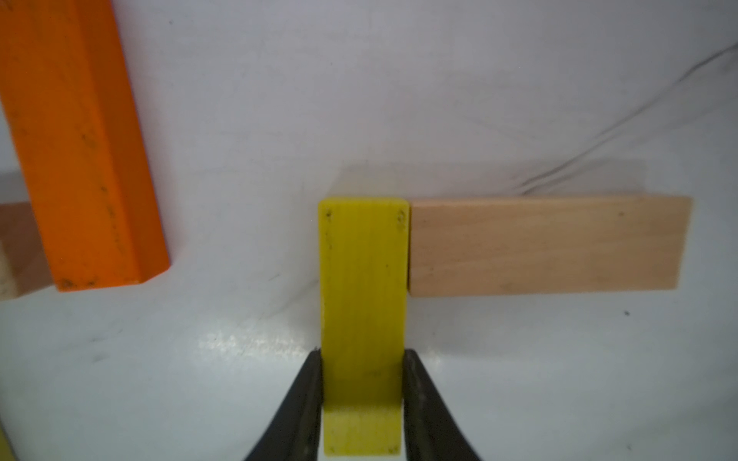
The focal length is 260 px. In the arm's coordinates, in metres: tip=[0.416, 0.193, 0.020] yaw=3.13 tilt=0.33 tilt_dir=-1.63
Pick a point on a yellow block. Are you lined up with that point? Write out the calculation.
Yellow block: pixel (362, 226)
Where the gripper would land: (362, 368)
Error right in the picture ≈ -0.001 m
Error up in the picture ≈ 0.051 m
Picture right, in the arm's axes = (cos(yaw), sin(yaw)) = (cos(3.13), sin(3.13)) = (-1.000, 0.012)
Picture up, in the arm's axes = (-sin(yaw), cos(yaw)) = (-0.012, -1.000)
Move = error right * picture right + error up * picture up = -0.001 * (-1.000, 0.012) + 0.051 * (-0.012, -1.000) = (0.000, -0.051) m
New position = tip + move = (0.416, 0.193) + (0.000, -0.051) = (0.416, 0.142) m
Distance to move = sqrt(0.000^2 + (-0.051)^2) = 0.051 m
Lined up (within 0.02 m)? 0.051 >= 0.02, so no
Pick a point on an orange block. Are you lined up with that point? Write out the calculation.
Orange block: pixel (65, 90)
Where the gripper would land: (362, 368)
Error right in the picture ≈ -0.084 m
Error up in the picture ≈ 0.087 m
Picture right, in the arm's axes = (cos(yaw), sin(yaw)) = (cos(3.13), sin(3.13)) = (-1.000, 0.012)
Picture up, in the arm's axes = (-sin(yaw), cos(yaw)) = (-0.012, -1.000)
Move = error right * picture right + error up * picture up = -0.084 * (-1.000, 0.012) + 0.087 * (-0.012, -1.000) = (0.083, -0.088) m
New position = tip + move = (0.416, 0.193) + (0.083, -0.088) = (0.499, 0.105) m
Distance to move = sqrt(0.083^2 + (-0.088)^2) = 0.121 m
Lined up (within 0.02 m)? 0.121 >= 0.02, so no
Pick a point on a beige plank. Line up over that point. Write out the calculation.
Beige plank: pixel (511, 245)
Where the gripper would land: (362, 368)
Error right in the picture ≈ 0.046 m
Error up in the picture ≈ 0.045 m
Picture right, in the arm's axes = (cos(yaw), sin(yaw)) = (cos(3.13), sin(3.13)) = (-1.000, 0.012)
Picture up, in the arm's axes = (-sin(yaw), cos(yaw)) = (-0.012, -1.000)
Move = error right * picture right + error up * picture up = 0.046 * (-1.000, 0.012) + 0.045 * (-0.012, -1.000) = (-0.047, -0.044) m
New position = tip + move = (0.416, 0.193) + (-0.047, -0.044) = (0.369, 0.149) m
Distance to move = sqrt((-0.047)^2 + (-0.044)^2) = 0.064 m
Already lined up (within 0.02 m)? 0.064 >= 0.02, so no
